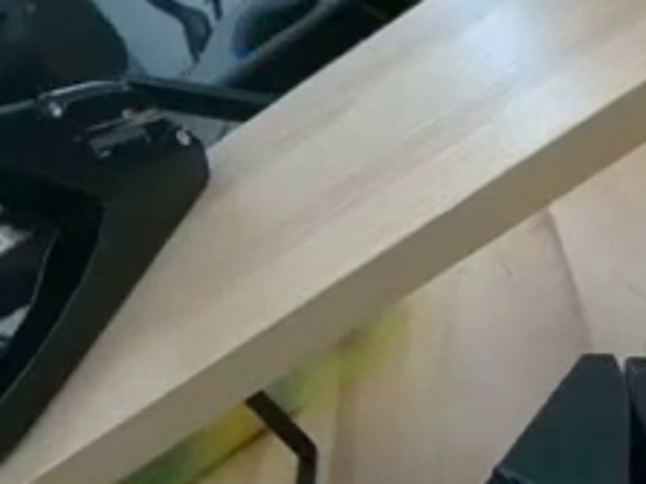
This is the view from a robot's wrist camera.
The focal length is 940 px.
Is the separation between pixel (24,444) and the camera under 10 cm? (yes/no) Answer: no
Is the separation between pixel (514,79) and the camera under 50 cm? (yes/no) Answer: yes
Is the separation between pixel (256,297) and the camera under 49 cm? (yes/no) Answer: yes
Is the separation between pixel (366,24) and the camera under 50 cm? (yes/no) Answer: no
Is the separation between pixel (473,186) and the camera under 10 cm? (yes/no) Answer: no
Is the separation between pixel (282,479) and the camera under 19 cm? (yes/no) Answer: no
